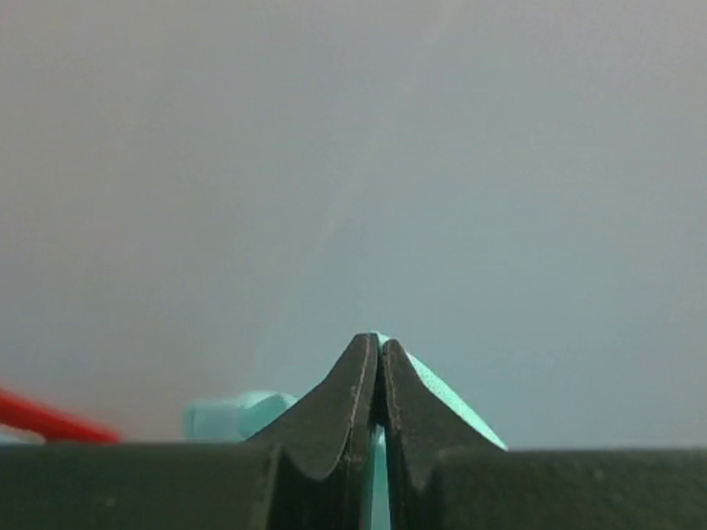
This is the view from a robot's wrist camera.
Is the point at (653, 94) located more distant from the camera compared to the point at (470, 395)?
no
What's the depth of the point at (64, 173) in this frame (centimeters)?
50.8
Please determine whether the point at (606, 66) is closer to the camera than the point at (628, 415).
yes
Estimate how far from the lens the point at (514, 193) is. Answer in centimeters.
49.0
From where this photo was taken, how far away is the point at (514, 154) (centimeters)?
47.5
